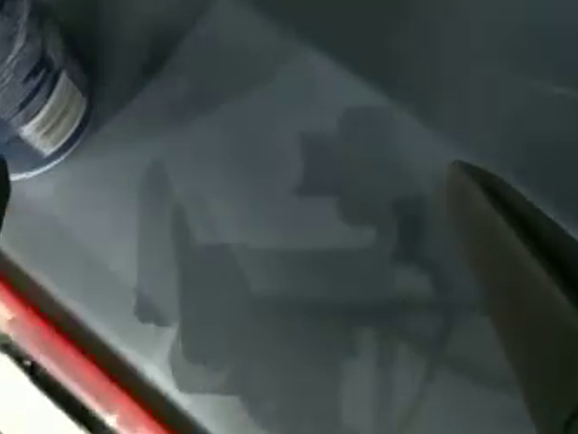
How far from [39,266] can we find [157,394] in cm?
7.0

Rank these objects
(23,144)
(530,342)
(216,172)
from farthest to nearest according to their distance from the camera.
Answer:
(216,172)
(23,144)
(530,342)

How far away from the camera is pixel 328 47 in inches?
9.63

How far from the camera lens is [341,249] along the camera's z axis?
0.227 m

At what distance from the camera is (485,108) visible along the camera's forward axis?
0.245 meters

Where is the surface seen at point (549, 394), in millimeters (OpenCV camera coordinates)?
(40, 28, 99)

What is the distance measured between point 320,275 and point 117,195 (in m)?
0.087

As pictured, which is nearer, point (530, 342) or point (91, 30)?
point (530, 342)

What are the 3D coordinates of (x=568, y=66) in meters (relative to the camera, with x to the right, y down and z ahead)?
(0.112, -0.062, 0.252)

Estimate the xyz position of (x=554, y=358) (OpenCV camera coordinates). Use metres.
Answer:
(0.040, 0.022, 0.097)

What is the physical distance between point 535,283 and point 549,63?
0.181 meters

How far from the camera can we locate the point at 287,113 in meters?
0.237

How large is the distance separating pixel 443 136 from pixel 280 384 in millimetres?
117

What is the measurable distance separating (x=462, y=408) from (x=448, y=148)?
0.098 m

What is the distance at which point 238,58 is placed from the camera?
24.0cm

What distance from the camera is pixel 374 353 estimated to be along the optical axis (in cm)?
22.0

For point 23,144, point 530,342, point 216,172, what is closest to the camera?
point 530,342

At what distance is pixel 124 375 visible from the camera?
0.215 metres

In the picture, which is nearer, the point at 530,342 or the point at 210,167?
the point at 530,342

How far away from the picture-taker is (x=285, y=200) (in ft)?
0.751

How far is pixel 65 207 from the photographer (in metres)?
0.224

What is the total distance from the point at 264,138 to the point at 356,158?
38 millimetres

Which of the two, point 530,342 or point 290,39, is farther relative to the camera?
point 290,39
